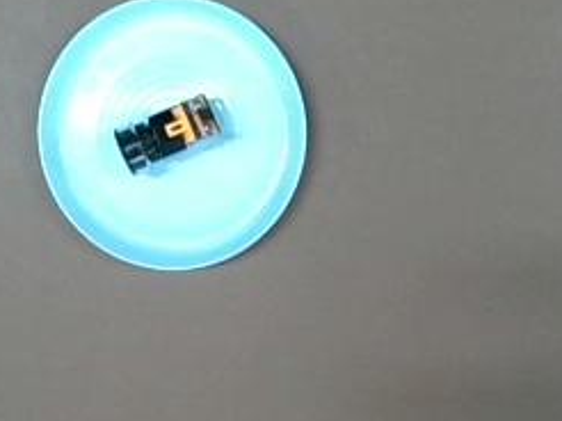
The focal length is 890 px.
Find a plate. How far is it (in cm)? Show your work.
Pixel: (193, 211)
Edge pixels: (39, 132), (304, 132)
Span in pixels = 304 - 39 = 265 px
Actual span ≈ 18.3 cm
Depth = focal length · actual span / span in pixels = 890 · 18.3 / 265 = 61.5 cm
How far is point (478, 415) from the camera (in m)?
0.642
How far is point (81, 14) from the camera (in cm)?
61.1
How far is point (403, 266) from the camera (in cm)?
62.8
